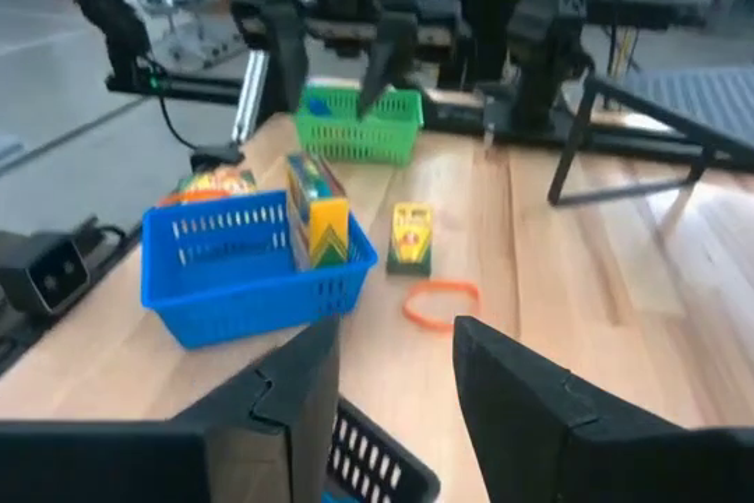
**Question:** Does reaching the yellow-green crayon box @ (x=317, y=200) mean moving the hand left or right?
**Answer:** left

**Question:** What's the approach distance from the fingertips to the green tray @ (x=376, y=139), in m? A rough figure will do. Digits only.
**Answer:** 0.44

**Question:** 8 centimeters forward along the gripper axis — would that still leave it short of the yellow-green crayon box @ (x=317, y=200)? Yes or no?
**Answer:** yes

